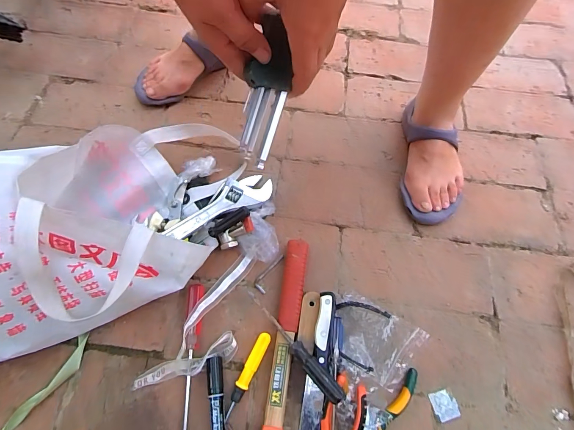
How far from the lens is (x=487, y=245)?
0.557 meters

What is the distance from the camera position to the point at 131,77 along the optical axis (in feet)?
2.216

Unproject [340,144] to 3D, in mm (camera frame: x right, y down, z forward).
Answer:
(103, -134, 642)

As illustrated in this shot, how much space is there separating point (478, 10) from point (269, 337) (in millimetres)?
467

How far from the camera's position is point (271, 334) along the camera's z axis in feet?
1.549

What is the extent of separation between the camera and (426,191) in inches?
21.89

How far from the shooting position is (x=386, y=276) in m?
0.530

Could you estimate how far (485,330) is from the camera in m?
0.503

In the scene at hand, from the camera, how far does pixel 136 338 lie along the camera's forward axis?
471mm

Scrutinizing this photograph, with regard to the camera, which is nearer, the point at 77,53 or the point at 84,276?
the point at 84,276

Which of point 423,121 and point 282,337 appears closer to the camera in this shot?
point 282,337

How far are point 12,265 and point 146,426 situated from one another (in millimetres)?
254

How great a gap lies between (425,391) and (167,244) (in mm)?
398

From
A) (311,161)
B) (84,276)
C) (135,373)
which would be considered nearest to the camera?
(84,276)

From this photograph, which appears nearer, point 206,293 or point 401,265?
point 206,293

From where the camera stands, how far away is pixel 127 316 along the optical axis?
1.567 feet

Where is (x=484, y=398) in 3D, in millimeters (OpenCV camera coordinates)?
(272, 252, 464)

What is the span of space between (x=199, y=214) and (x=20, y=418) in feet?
1.110

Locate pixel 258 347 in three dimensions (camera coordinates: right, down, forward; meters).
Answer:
(-0.039, 0.179, 0.458)

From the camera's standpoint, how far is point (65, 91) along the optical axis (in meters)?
0.669

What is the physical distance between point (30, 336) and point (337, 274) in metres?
0.413

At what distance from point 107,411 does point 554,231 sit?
74.7cm

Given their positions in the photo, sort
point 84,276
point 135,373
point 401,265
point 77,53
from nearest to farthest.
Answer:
point 84,276, point 135,373, point 401,265, point 77,53
